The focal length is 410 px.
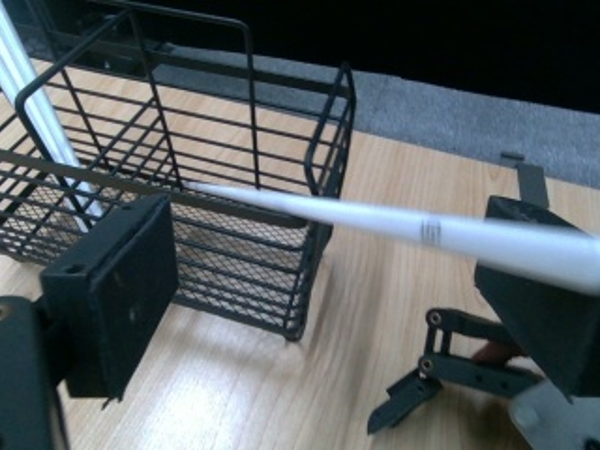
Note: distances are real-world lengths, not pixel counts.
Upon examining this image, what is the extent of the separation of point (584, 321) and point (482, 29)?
1047 millimetres

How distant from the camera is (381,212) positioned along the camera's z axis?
9.6cm

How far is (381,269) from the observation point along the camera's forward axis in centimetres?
27.4

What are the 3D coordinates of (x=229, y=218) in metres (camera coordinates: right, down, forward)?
(-0.051, -0.005, 0.292)

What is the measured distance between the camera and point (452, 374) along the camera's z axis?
182 mm

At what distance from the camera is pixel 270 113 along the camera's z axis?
1.205 ft

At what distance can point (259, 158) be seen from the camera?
32.8 cm

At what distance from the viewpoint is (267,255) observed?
0.895ft

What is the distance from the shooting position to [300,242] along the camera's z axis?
0.910 feet

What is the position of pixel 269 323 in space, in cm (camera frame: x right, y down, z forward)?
(-1.6, 5.2, 21.6)

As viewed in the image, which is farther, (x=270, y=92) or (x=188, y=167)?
(x=270, y=92)

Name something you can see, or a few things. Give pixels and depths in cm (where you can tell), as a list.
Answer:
- basket [242,272]
- blurred white stick [428,231]: 8.3 cm

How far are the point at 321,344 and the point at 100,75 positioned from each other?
0.342 m

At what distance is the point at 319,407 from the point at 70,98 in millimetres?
348

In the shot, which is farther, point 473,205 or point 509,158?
point 509,158

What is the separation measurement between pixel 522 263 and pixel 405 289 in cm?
20.9

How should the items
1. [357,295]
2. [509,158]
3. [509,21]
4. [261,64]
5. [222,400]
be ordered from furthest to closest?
[261,64]
[509,21]
[509,158]
[357,295]
[222,400]

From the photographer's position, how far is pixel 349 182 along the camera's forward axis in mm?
320
